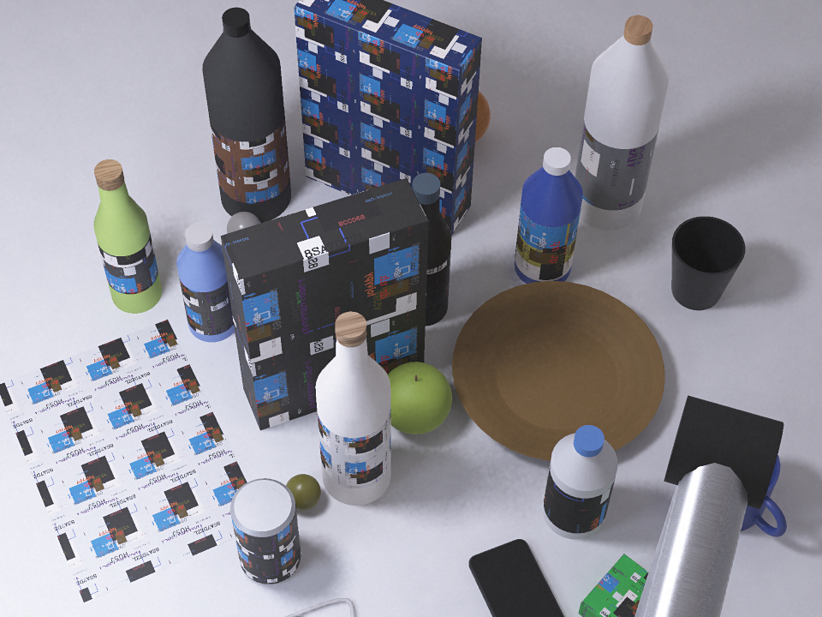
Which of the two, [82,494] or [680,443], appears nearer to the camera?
[680,443]

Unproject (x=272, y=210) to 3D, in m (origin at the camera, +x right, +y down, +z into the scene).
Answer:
(-0.170, -0.120, 1.937)

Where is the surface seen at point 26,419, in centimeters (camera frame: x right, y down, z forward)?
(-43.5, 12.5, 178.7)

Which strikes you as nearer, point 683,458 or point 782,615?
point 683,458

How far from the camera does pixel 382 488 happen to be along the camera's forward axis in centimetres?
172.7

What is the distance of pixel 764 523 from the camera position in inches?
66.84

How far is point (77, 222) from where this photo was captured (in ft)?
6.38

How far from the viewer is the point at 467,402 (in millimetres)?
1781

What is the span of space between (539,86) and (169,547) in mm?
793

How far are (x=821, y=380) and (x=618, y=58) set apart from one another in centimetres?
44.3

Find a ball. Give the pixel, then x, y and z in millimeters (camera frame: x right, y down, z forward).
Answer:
[305,491], at (-114, 197, 1698)

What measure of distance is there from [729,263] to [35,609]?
0.88 meters

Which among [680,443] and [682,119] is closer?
[680,443]

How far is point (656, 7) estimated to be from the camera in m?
2.16

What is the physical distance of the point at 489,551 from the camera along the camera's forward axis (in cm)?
169.3

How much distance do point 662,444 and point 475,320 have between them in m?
0.26

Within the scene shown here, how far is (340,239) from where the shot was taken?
5.143 ft

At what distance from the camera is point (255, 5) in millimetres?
2156
